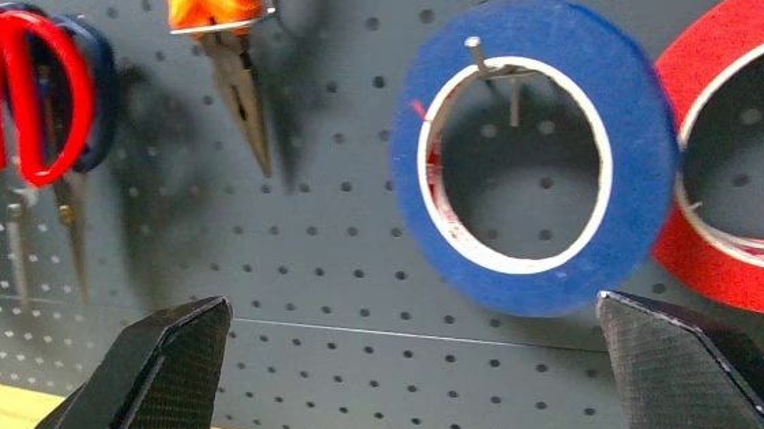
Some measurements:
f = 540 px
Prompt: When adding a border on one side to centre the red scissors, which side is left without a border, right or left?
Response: right

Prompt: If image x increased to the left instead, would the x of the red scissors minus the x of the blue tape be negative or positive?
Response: positive

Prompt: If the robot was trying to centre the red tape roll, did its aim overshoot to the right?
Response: no

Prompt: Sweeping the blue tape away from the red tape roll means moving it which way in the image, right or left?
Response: left

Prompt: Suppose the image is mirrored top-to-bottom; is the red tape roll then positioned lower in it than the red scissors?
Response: no

